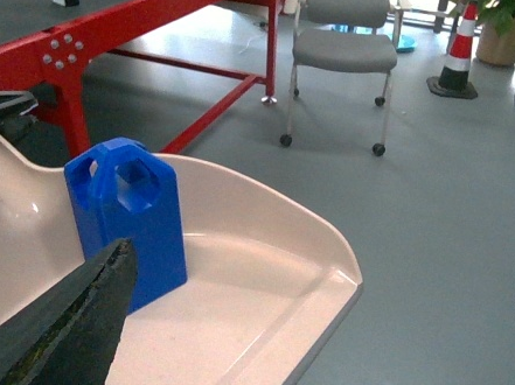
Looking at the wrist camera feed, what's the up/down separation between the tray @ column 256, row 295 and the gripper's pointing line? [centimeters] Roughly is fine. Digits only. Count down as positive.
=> +14
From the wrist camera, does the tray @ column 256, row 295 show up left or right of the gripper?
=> left
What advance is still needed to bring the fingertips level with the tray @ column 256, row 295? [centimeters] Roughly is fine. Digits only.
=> 12
